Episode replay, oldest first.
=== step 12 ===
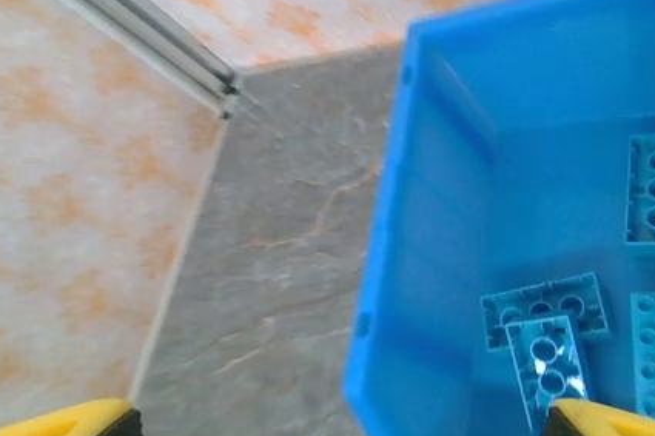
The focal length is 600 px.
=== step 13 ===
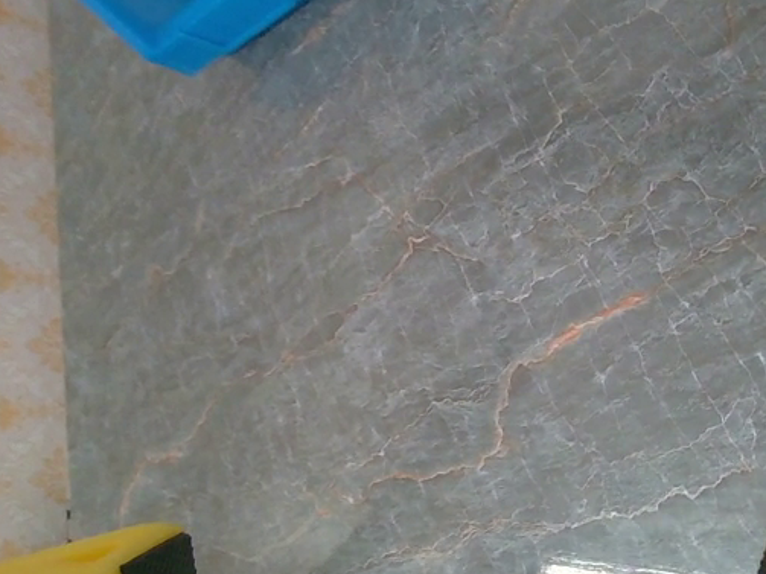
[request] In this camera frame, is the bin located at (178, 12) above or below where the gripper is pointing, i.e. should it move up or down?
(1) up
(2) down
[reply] 1
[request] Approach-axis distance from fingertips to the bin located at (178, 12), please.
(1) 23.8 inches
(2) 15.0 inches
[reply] 2
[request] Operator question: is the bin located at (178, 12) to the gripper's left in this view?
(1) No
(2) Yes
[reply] 2
